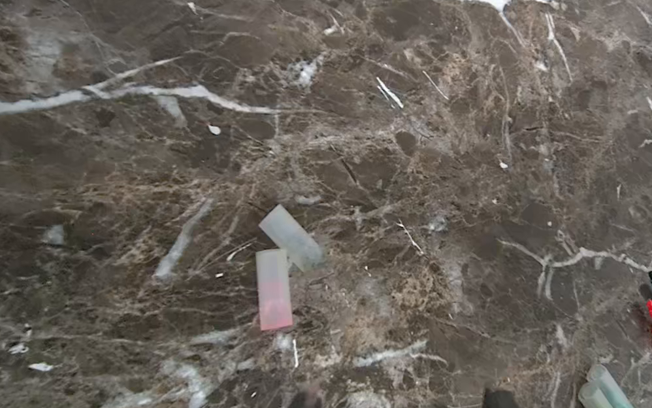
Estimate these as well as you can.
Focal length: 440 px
### If I'm looking through this camera, how far away is the spot at pixel x=21, y=86? Use a full sentence.
The camera sees the spot at pixel x=21, y=86 at a depth of 22.6 cm.

### What depth does the camera see the spot at pixel x=84, y=127 at? Use a full sentence.
The range from the camera to the spot at pixel x=84, y=127 is 23.0 cm.

### Depth reading at the spot at pixel x=425, y=359? Use a full sentence.
In this image, the depth of the spot at pixel x=425, y=359 is roughly 25.8 cm.

### Distance of the spot at pixel x=324, y=123 from the lens? Use a full sentence.
Along the camera's viewing axis, the spot at pixel x=324, y=123 is 27.4 cm out.

### Work out how far the spot at pixel x=229, y=125 is from the spot at pixel x=388, y=150. Use a full sentence.
The estimated distance from the spot at pixel x=388, y=150 to the spot at pixel x=229, y=125 is 9.9 cm.

### How far away does the spot at pixel x=388, y=150 sit from the point where this was shot? Use a full sentence.
The estimated depth of the spot at pixel x=388, y=150 from the camera is 28.5 cm.

### The spot at pixel x=229, y=125: less than 10 cm from camera?
no

### From the camera's point of view, is the spot at pixel x=309, y=162 more than 13 cm away?
yes

